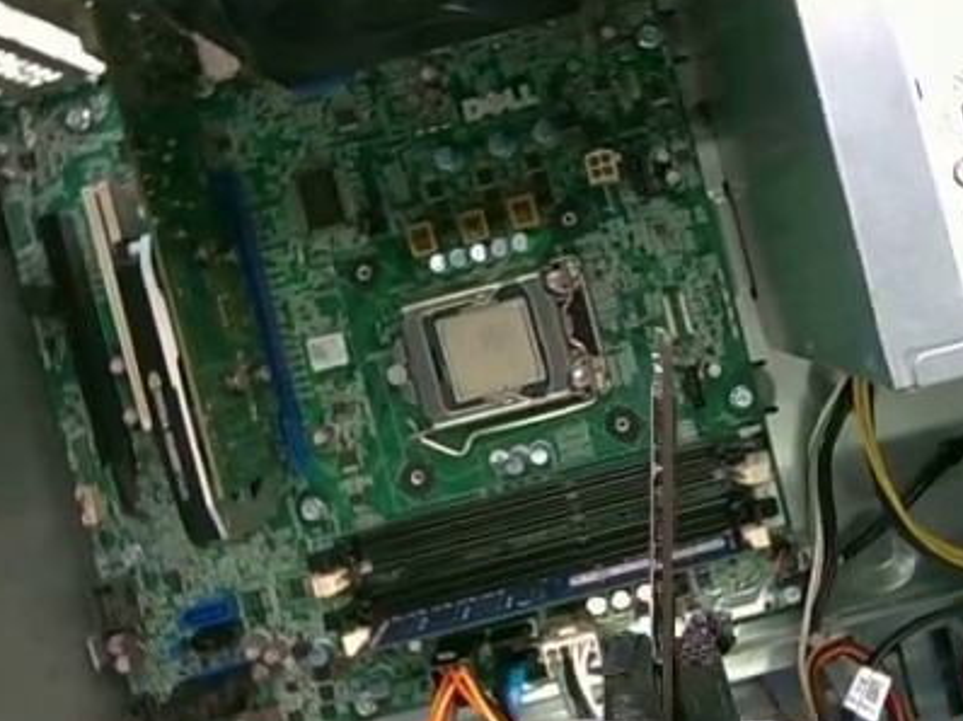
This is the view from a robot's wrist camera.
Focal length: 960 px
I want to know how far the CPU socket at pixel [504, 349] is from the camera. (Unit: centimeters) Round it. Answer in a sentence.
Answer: The camera is separated from the CPU socket at pixel [504, 349] by 33 centimeters.
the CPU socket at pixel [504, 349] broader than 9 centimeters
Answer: nope
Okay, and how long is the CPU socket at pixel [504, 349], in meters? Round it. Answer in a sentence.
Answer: Tip to tip, the CPU socket at pixel [504, 349] measures about 0.07 meters.
